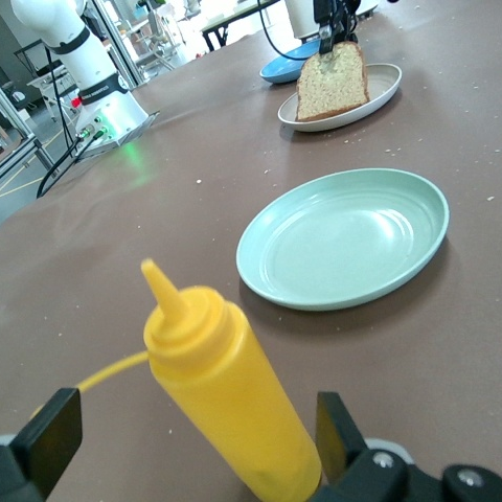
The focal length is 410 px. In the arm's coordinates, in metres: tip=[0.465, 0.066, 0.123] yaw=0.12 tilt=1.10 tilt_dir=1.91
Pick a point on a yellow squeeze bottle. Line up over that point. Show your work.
Yellow squeeze bottle: at (209, 361)
Where the gripper would land: (208, 406)
Gap right in the picture ≈ 0.008 m
Gap up in the picture ≈ 0.008 m
Picture right, in the arm's axes = (cos(yaw), sin(yaw)) = (cos(0.12), sin(0.12)) = (0.993, 0.120)
Picture up, in the arm's axes = (-sin(yaw), cos(yaw)) = (-0.120, 0.993)
Move = gap right × picture right + gap up × picture up = 0.008 × (0.993, 0.120) + 0.008 × (-0.120, 0.993) = (0.007, 0.009) m
Goal = tip + move = (0.465, 0.066) + (0.007, 0.009) = (0.472, 0.075) m
Distance to move = √(0.007² + 0.009²) = 0.011 m
Already lined up (within 0.02 m)? 0.011 < 0.02, so yes
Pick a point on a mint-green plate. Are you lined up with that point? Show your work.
Mint-green plate: at (348, 235)
Where the gripper would land: (208, 406)
Gap right in the picture ≈ 0.089 m
Gap up in the picture ≈ 0.233 m
Picture right, in the arm's axes = (cos(yaw), sin(yaw)) = (cos(0.12), sin(0.12)) = (0.993, 0.120)
Picture up, in the arm's axes = (-sin(yaw), cos(yaw)) = (-0.120, 0.993)
Move = gap right × picture right + gap up × picture up = 0.089 × (0.993, 0.120) + 0.233 × (-0.120, 0.993) = (0.060, 0.242) m
Goal = tip + move = (0.465, 0.066) + (0.060, 0.242) = (0.525, 0.308) m
Distance to move = √(0.060² + 0.242²) = 0.249 m
Lined up (within 0.02 m)? 0.249 ≥ 0.02, so no
